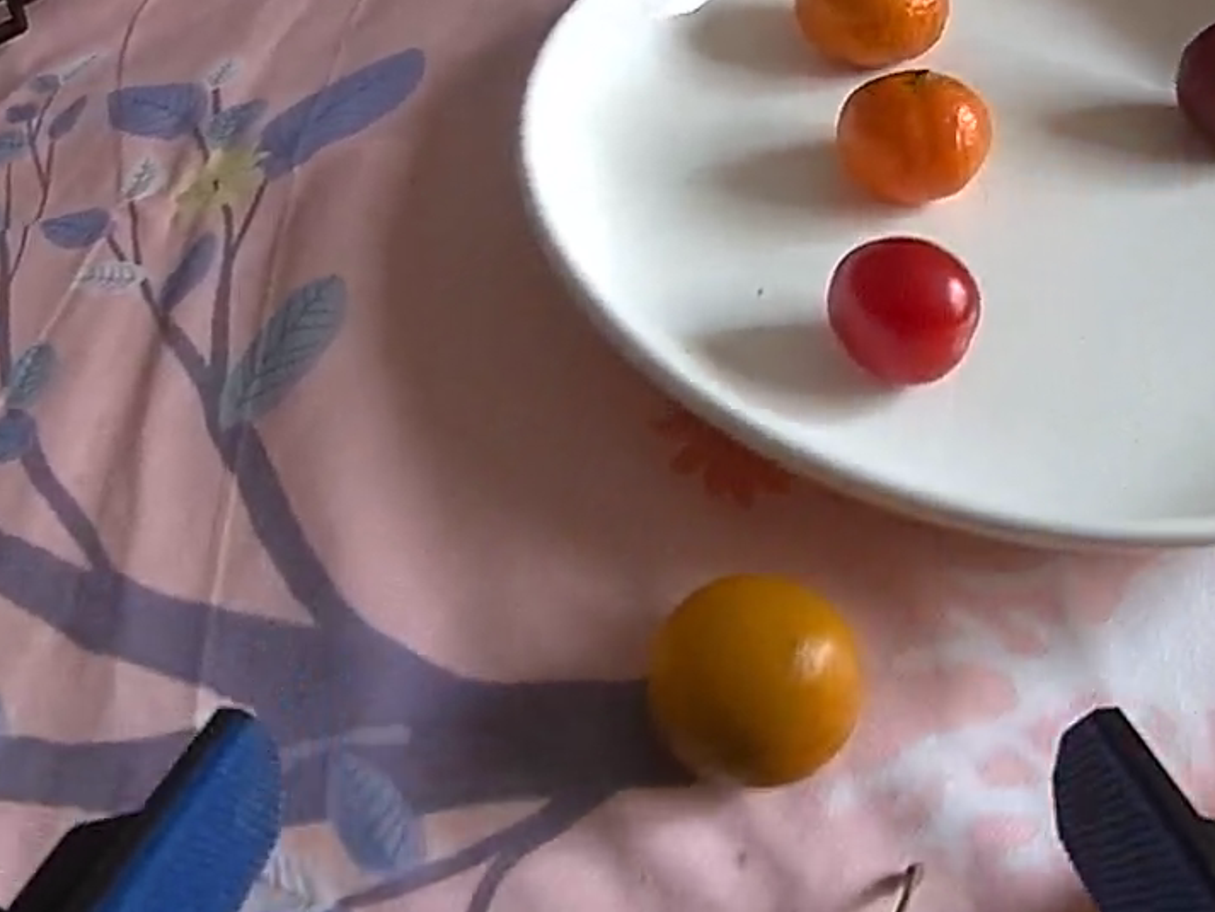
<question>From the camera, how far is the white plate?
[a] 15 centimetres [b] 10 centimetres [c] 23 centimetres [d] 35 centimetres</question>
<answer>c</answer>
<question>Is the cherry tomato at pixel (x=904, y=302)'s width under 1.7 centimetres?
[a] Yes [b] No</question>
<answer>b</answer>
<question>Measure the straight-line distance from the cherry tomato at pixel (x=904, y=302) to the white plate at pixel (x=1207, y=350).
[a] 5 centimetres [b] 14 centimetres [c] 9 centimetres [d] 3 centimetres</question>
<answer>c</answer>
